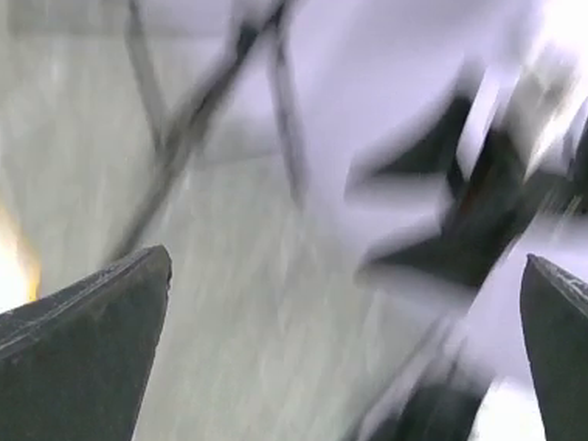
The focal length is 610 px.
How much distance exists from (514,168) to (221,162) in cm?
47.7

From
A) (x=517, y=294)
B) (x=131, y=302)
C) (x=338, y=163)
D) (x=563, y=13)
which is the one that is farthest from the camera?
(x=338, y=163)

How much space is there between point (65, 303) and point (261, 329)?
1.757ft

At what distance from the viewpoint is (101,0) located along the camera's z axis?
82.7cm

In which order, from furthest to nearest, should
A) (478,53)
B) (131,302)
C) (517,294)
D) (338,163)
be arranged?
(338,163)
(517,294)
(478,53)
(131,302)

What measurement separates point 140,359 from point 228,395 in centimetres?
44.9

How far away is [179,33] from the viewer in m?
0.894

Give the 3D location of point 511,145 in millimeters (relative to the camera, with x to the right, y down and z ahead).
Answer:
(131, -45, 353)

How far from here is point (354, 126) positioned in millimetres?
843

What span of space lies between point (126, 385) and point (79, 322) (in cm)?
2.7

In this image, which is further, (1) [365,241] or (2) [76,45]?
(1) [365,241]

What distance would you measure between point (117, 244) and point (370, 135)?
38.5 cm

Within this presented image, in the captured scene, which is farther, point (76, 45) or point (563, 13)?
point (76, 45)

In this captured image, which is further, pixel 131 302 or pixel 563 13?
pixel 563 13

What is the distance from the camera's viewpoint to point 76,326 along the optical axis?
0.106m

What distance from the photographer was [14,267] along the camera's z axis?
473 mm

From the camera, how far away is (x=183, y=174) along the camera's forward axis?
2.338 feet

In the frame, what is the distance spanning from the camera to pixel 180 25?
909 millimetres

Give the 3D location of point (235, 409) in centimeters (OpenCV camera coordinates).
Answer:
(-5.1, 16.8, 55.9)

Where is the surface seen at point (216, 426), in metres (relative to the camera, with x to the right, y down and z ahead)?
(-0.065, 0.176, 0.540)

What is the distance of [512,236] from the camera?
14.19 inches

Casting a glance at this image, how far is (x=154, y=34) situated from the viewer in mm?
853

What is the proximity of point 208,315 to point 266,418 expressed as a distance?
0.112 meters
